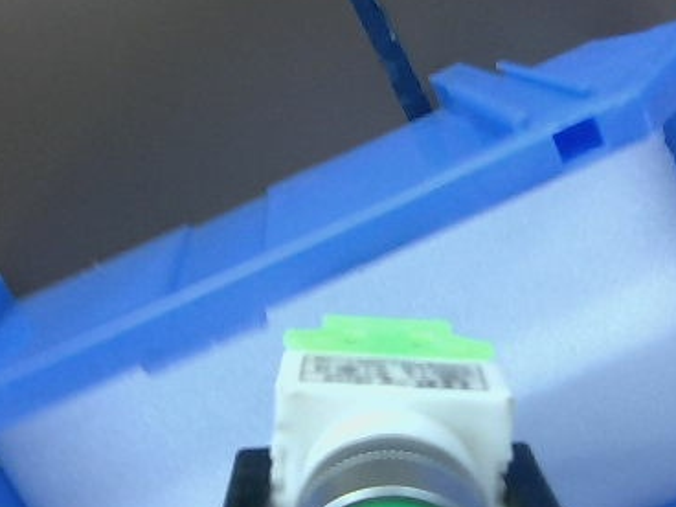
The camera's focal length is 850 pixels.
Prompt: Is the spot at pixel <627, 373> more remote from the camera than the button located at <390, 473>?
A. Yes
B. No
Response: A

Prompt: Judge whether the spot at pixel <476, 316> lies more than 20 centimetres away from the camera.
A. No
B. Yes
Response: B

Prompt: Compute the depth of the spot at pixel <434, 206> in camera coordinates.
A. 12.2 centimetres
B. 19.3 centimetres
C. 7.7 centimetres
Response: B

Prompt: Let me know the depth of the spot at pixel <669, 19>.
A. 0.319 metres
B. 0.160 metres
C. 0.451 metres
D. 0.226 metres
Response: A

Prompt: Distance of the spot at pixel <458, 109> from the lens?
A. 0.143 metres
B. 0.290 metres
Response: B

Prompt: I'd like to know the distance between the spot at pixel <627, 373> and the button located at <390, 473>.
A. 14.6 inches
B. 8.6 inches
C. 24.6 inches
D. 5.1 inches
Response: B

